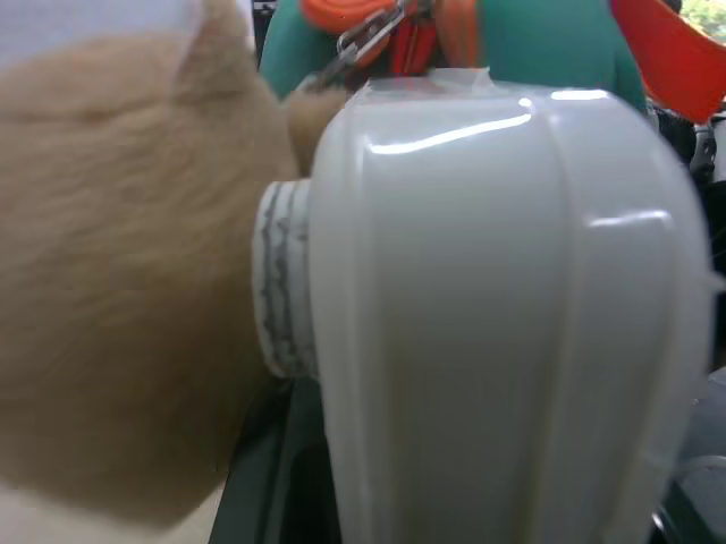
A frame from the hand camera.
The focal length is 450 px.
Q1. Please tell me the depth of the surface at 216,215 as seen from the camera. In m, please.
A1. 0.06 m.

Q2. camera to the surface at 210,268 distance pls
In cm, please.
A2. 6 cm.

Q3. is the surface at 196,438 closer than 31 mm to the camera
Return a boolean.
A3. False

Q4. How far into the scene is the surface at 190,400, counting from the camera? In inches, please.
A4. 3 in.

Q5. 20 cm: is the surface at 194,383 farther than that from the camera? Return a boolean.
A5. False

